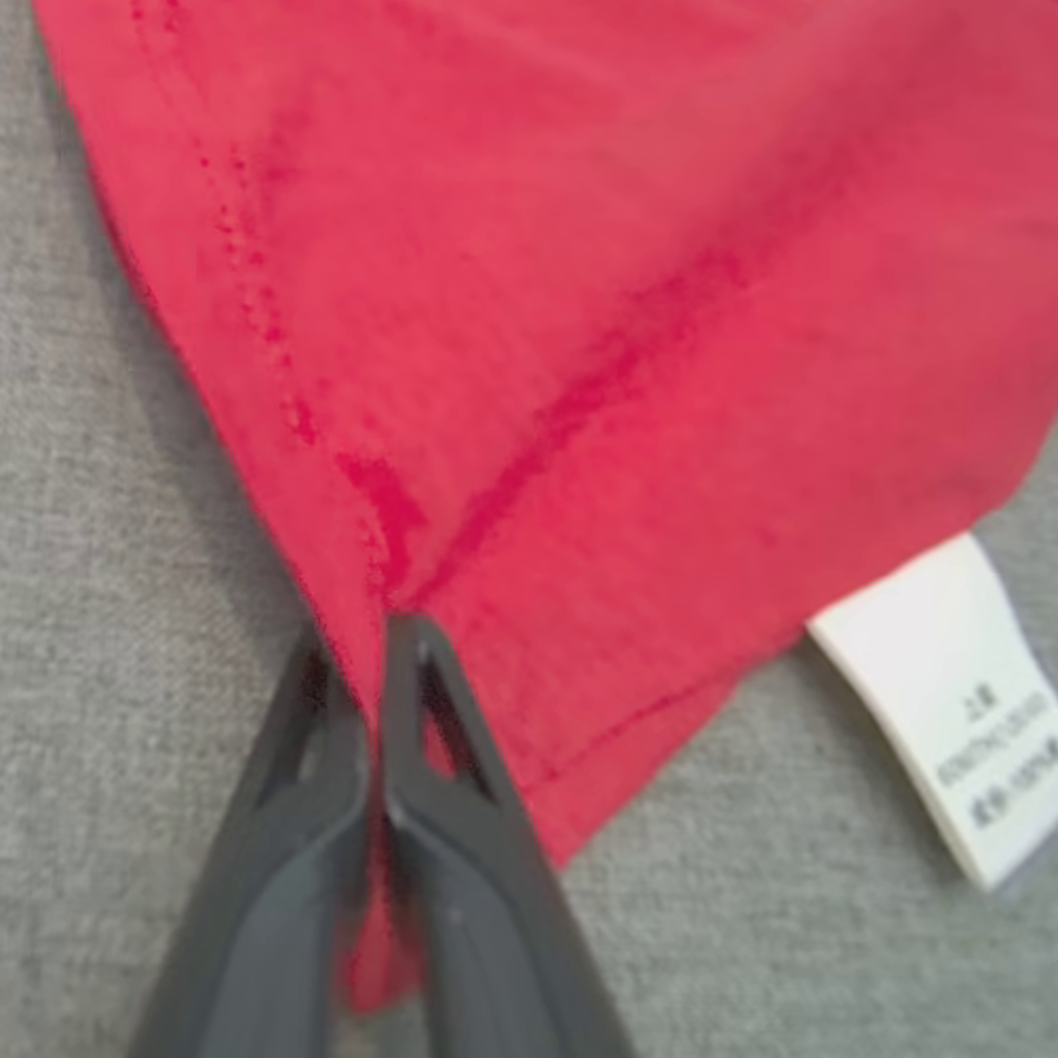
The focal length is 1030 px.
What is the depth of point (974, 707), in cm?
11.0
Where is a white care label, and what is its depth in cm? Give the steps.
Pixel: (917, 635)
Opposite edges: (887, 577), (1053, 831)
Size in pixels = √((1053 - 887)² + (831 - 577)²) = 303 px
Actual size ≈ 3.2 cm
Depth = focal length · actual size / size in pixels = 1030 · 3.2 / 303 = 10.9 cm
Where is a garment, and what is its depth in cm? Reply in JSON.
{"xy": [656, 230], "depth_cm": 13.3}
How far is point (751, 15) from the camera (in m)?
0.177
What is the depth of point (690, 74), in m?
0.163
